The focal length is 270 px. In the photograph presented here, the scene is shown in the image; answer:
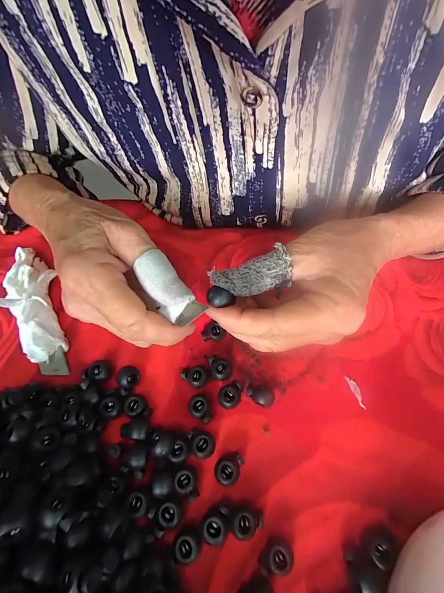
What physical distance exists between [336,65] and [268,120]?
1.70 inches

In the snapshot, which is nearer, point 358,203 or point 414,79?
point 414,79

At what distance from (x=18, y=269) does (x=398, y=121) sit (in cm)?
29.0

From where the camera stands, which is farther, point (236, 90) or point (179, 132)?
point (179, 132)

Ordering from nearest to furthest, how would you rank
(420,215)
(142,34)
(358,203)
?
(142,34), (420,215), (358,203)

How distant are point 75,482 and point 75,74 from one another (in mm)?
244

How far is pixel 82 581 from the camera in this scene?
118 mm

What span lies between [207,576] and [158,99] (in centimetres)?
28.7

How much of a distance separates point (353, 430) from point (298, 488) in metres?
0.052

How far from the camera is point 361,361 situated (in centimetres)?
20.1

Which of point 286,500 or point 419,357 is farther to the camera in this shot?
point 419,357

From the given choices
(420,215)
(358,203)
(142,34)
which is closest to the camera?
(142,34)

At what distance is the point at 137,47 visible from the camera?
15.8 centimetres

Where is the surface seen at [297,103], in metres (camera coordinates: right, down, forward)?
(0.046, -0.116, 0.162)

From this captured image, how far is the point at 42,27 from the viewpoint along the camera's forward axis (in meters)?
0.154

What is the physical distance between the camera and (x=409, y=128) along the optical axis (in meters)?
0.172

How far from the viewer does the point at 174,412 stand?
0.190 metres

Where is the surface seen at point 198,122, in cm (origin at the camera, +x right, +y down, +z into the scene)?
(-1.6, -11.6, 18.0)

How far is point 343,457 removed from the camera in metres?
0.173

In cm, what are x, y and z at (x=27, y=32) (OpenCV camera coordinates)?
(-11.5, -15.6, 16.0)

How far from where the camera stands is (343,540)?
15.3cm

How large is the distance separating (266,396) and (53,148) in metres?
0.275

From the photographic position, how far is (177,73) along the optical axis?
0.162m
